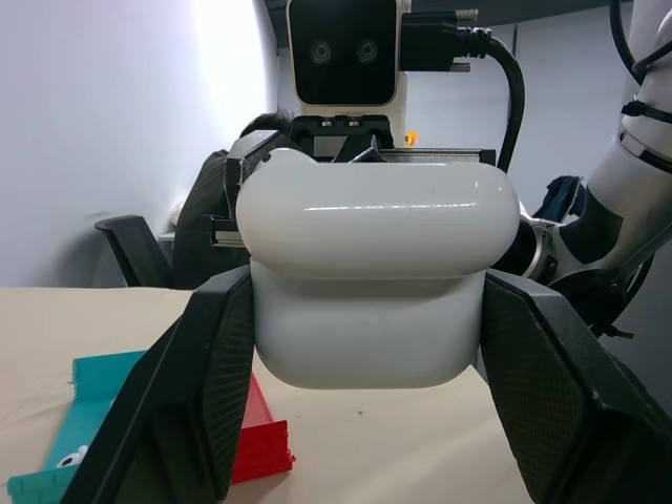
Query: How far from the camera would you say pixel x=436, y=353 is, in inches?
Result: 3.4
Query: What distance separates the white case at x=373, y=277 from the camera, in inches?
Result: 3.2
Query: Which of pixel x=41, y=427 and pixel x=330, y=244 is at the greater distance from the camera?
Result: pixel x=41, y=427
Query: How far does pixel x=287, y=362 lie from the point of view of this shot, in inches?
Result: 3.5
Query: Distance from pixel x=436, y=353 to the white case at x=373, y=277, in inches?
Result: 0.9
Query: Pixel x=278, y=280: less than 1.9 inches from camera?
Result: no
